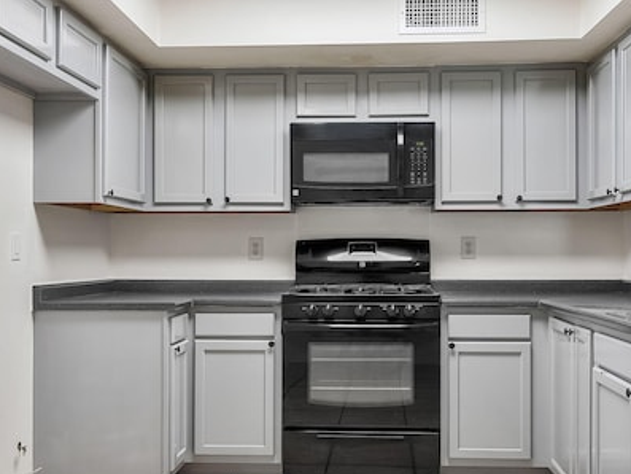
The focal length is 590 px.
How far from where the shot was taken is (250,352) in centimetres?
295

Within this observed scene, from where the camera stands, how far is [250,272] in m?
3.53

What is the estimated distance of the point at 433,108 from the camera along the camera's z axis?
322cm

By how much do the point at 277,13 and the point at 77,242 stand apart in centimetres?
154

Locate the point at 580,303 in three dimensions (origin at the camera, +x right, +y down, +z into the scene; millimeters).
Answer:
(1243, 309, 2720)

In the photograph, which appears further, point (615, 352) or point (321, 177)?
point (321, 177)

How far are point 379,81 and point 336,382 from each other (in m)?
1.61

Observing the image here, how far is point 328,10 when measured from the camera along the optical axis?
9.56ft

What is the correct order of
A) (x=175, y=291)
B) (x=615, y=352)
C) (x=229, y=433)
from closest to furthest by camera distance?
(x=615, y=352)
(x=229, y=433)
(x=175, y=291)

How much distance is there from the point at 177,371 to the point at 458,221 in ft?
5.81

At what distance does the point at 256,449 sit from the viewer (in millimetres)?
2911

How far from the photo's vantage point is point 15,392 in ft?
8.40

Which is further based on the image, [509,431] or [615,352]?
[509,431]

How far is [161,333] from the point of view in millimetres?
2701

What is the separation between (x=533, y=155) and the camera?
10.4 ft

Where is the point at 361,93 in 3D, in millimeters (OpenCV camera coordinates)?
(253, -777, 3250)

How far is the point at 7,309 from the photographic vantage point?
8.26ft

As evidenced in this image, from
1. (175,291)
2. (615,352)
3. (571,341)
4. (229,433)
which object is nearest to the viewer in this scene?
(615,352)

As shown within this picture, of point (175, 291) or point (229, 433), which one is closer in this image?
point (229, 433)

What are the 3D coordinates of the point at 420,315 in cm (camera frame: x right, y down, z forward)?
(51, 38, 287)

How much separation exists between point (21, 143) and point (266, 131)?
120 centimetres

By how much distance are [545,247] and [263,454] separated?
1.95m

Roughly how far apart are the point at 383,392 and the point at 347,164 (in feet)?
3.94
